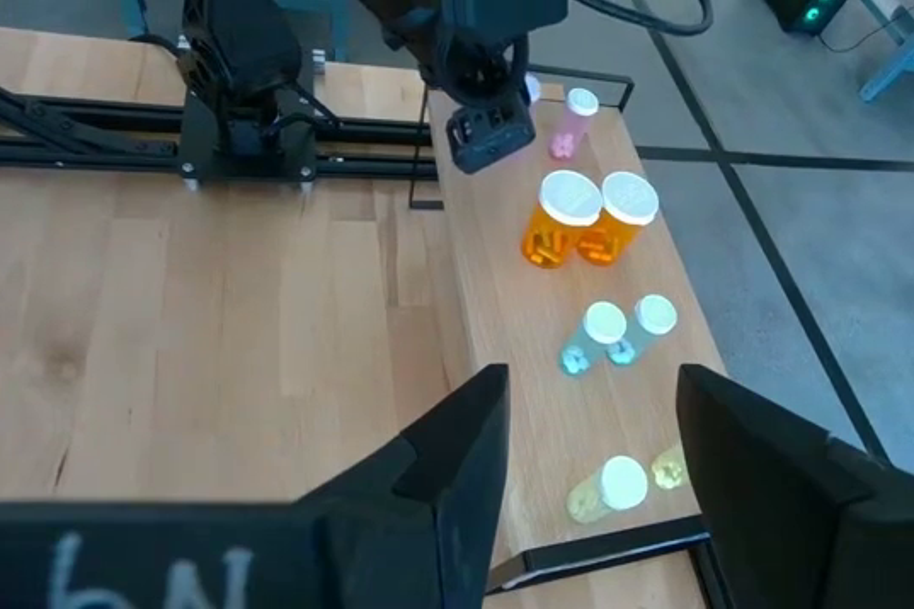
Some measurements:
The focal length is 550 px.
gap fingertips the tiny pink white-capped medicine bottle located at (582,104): 40.0 centimeters
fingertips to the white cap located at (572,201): 29.4 centimeters
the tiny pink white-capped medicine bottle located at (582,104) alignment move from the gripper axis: right by 2.9 centimeters, up by 4.8 centimeters
